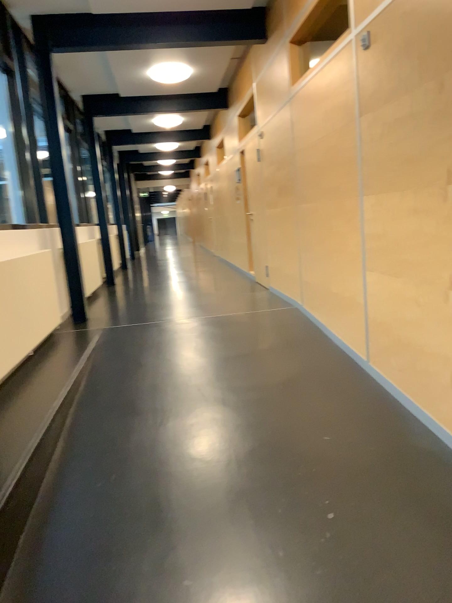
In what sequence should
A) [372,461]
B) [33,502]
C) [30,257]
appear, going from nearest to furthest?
1. [33,502]
2. [372,461]
3. [30,257]

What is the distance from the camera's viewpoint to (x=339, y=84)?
3486 mm

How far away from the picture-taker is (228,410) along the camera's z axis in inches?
123

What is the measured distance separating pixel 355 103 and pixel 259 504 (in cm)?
236

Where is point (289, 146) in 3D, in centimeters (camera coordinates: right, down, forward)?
(62, -143, 482)

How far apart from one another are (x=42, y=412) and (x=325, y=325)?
94.6 inches

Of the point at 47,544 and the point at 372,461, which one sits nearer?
the point at 47,544

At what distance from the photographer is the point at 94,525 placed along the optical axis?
2.14 meters

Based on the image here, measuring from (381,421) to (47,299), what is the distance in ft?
10.2

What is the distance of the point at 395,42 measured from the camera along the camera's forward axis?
265 cm

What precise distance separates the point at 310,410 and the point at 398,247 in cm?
110

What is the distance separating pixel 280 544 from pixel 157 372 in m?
2.03

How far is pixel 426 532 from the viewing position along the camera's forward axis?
6.45ft

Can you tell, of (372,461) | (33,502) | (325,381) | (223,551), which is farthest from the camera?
(325,381)

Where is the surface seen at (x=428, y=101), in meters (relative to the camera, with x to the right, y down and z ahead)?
(0.99, -0.94, 2.43)

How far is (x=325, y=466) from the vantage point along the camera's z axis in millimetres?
2453

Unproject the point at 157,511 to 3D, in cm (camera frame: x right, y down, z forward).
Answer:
(-30, 96, 221)

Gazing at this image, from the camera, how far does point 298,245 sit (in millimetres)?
4699

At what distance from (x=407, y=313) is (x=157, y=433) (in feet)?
5.21

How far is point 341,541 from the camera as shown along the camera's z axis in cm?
194

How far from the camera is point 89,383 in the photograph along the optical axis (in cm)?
366

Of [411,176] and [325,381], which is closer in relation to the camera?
[411,176]

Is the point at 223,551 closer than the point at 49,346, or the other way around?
the point at 223,551
